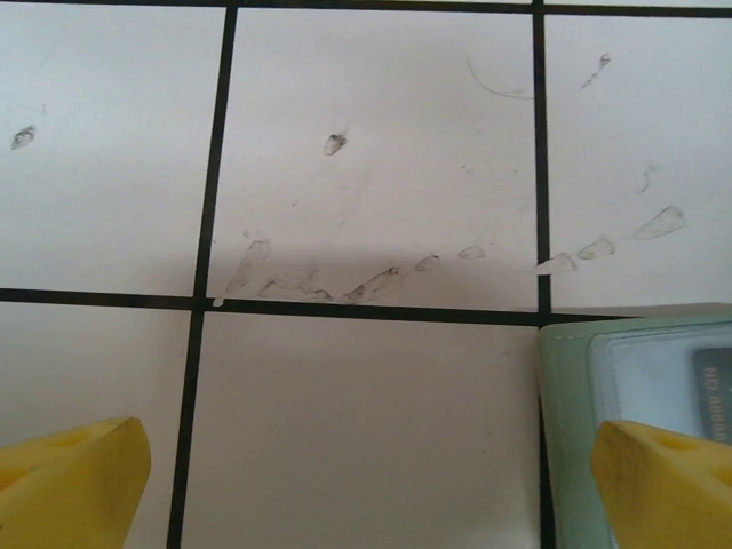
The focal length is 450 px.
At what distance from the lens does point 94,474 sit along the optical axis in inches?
3.03

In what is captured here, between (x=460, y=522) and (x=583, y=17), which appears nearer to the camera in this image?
(x=460, y=522)

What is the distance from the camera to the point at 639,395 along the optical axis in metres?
0.118

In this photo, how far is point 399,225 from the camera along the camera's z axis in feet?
0.439

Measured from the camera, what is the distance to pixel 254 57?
0.145 metres

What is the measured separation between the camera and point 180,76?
0.473 ft

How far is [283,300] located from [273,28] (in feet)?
0.293

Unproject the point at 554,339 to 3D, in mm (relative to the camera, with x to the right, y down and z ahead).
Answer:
(53, 17, 126)

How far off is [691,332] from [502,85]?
89 mm

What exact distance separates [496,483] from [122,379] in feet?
0.355

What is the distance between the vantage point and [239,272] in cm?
13.3

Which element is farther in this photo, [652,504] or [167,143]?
[167,143]

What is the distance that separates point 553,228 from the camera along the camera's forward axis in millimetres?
132

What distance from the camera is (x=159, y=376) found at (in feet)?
0.422

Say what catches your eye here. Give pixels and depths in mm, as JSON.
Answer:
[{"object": "card holder", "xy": [566, 423], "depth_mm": 123}]

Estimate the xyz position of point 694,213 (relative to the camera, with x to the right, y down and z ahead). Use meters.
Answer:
(0.097, -0.019, 0.132)

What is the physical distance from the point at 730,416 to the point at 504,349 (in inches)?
2.24

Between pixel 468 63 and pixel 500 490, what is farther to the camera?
pixel 468 63
